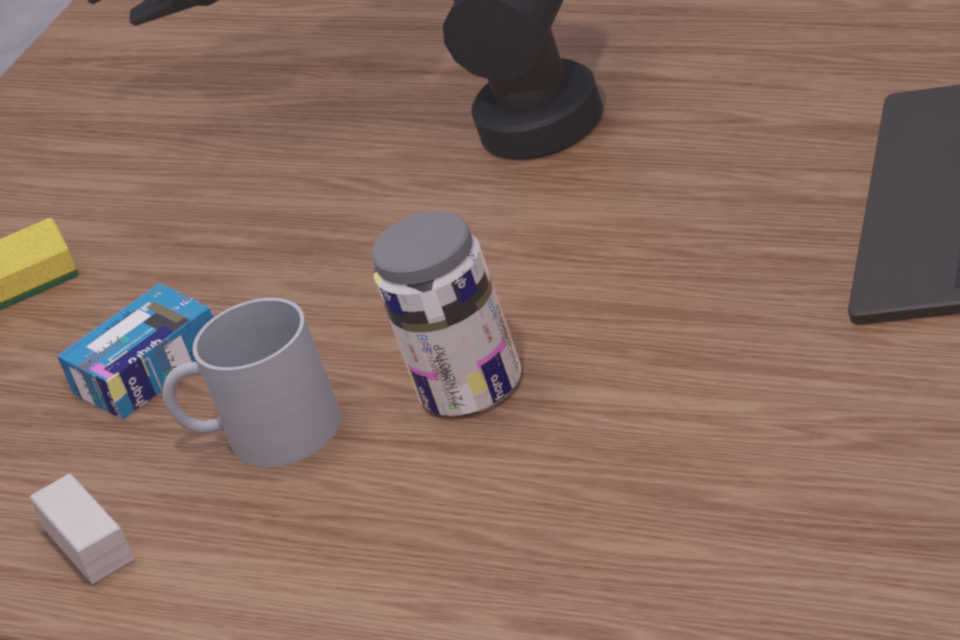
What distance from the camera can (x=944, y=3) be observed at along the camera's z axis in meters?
3.00

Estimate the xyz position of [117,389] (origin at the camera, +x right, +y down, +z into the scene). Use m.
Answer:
(-0.290, 0.056, 2.823)

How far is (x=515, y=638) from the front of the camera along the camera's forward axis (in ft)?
8.12

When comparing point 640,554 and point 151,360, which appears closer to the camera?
point 640,554

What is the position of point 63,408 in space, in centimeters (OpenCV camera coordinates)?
(-33.9, 7.2, 287.4)

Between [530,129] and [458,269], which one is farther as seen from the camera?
[530,129]

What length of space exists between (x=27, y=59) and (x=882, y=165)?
3.141 ft

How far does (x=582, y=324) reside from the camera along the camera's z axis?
2.76 metres

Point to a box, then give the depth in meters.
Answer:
[135,350], 2.838 meters

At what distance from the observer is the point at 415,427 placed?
8.905 ft

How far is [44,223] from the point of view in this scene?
10.036 feet

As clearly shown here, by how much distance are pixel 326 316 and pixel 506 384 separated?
231 mm

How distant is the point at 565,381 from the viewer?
2.71m

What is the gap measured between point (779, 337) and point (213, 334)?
0.44 m

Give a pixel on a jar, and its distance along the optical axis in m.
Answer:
(445,313), 2.647 m

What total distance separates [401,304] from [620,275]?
23.1 cm

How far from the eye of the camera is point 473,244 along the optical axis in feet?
8.73

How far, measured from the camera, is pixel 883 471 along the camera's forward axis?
2.51 metres

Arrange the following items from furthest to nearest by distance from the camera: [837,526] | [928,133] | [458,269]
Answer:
[928,133]
[458,269]
[837,526]
